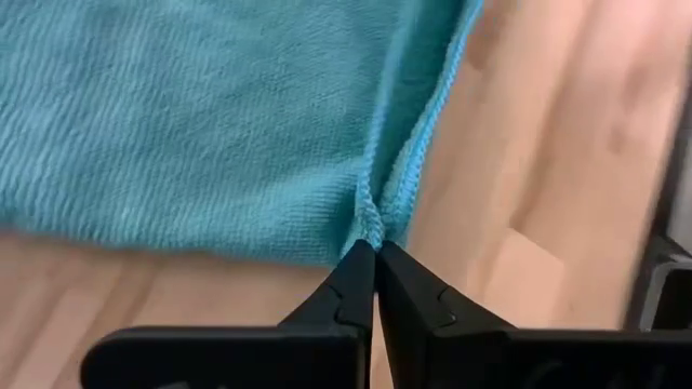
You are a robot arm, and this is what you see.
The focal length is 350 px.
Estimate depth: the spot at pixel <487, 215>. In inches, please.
~5.9 inches.
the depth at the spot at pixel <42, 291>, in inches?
~3.7 inches.
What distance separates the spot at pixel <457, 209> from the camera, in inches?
~5.7 inches.
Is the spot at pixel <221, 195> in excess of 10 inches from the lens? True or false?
False.
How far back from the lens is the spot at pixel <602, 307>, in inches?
~6.9 inches.
